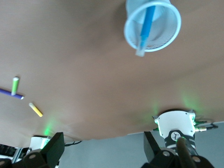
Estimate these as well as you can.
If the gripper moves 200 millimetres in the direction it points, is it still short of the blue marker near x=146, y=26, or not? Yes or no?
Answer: No.
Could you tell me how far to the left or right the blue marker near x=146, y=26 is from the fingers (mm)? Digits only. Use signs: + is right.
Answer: 73
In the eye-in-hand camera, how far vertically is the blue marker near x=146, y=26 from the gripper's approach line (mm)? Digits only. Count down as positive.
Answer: -155
